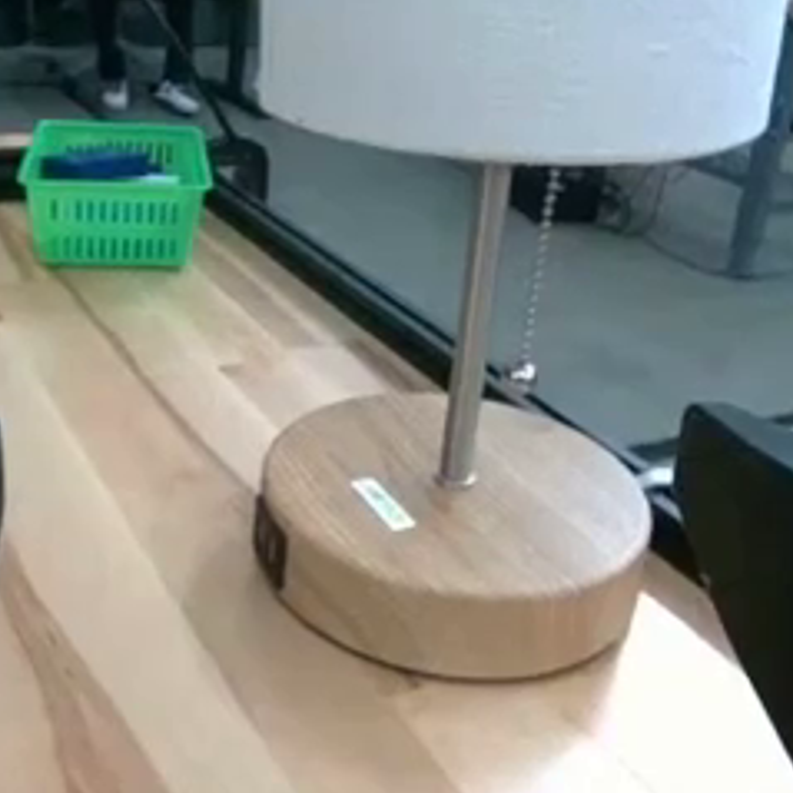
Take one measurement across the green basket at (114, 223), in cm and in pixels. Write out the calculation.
True size ≈ 10.1 cm
Edge pixels: (27, 190), (199, 199)
Size in the image = √((199 - 27)² + (199 - 190)²) = 172 px
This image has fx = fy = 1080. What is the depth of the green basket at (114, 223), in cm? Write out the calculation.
Distance = focal length × true size / size in the image = 1080 × 10.1 / 172 = 63.4 cm
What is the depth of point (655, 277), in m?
3.236
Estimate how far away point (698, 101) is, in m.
0.277
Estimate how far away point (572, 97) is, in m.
0.267
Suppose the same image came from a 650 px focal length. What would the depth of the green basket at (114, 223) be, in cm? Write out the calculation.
Distance = focal length × true size / size in the image = 650 × 10.1 / 172 = 38.2 cm
